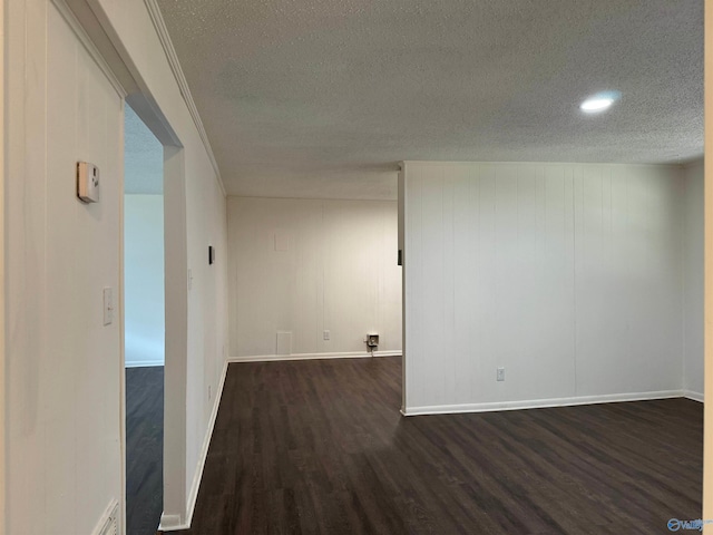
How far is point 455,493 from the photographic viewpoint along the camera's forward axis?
259 centimetres

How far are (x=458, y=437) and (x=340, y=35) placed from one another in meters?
3.00

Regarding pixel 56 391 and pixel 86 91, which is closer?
pixel 56 391

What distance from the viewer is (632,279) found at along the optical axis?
438 cm

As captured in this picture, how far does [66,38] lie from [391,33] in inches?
46.7

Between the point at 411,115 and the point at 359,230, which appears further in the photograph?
the point at 359,230

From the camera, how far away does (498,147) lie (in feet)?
11.7

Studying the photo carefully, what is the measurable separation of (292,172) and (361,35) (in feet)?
9.04

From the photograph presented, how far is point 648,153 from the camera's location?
3.82 metres

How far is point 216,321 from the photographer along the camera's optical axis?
13.6 feet

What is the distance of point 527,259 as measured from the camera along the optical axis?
419 centimetres

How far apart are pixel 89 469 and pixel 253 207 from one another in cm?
524

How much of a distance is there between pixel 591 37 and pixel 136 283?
6.08 metres

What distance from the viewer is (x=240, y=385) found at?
16.0 feet

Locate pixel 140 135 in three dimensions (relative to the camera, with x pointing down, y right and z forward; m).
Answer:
(-1.00, -1.64, 3.24)

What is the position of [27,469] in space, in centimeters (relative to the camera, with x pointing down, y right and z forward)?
(39, -63, 82)

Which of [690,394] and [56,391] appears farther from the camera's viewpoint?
[690,394]

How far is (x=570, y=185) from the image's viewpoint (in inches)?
167

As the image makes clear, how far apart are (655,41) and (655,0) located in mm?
348

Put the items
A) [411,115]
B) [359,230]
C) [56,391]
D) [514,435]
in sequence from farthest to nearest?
[359,230] → [514,435] → [411,115] → [56,391]

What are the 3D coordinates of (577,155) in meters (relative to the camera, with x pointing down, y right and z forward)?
(-1.02, 2.01, 3.88)

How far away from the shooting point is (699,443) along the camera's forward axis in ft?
10.9

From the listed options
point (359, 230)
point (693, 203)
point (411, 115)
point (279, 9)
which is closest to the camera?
point (279, 9)
